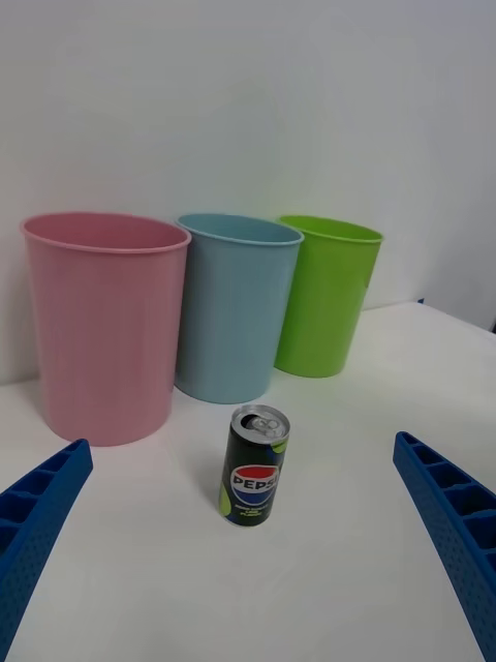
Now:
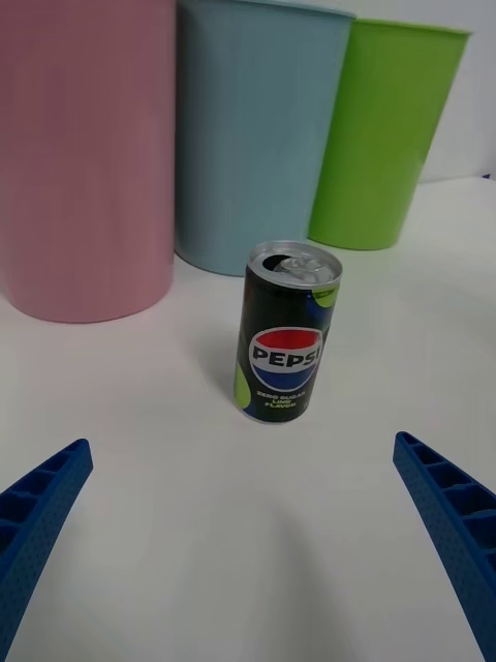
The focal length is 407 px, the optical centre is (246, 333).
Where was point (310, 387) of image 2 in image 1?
[271, 501]
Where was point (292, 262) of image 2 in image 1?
[259, 421]
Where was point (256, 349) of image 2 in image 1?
[235, 477]
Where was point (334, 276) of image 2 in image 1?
[285, 432]
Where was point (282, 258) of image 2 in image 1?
[253, 416]
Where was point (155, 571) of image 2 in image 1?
[170, 633]
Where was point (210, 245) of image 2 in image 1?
[200, 381]
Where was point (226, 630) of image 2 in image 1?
out of view
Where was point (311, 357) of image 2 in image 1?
[271, 482]
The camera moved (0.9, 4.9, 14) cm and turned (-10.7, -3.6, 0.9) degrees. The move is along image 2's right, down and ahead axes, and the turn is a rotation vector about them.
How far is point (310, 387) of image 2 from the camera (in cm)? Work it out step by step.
Match in image 1: (271, 501)
Lens distortion: small
Without the rotation = (271, 501) rotated by (10.7, 3.6, -0.9) degrees = (297, 418)
Disparity in y = 418 - 387 = 31 px
Pixels from centre = 418 - 333 = 85 px
Depth = (focal length · move down - pixels from centre · move ahead) / disparity = (407 · 4.9 - 85 · 14) / 31 = (1994.3 - 1190) / 31 = 804.3 / 31 = 25.9 cm
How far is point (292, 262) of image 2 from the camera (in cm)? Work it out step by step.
Match in image 1: (259, 421)
Lens distortion: small
Without the rotation = (259, 421) rotated by (10.7, 3.6, -0.9) degrees = (285, 343)
Disparity in y = 343 - 262 = 81 px
Pixels from centre = 343 - 333 = 10 px
Depth = (focal length · move down - pixels from centre · move ahead) / disparity = (407 · 4.9 - 10 · 14) / 81 = (1994.3 - 140) / 81 = 1854.3 / 81 = 22.9 cm
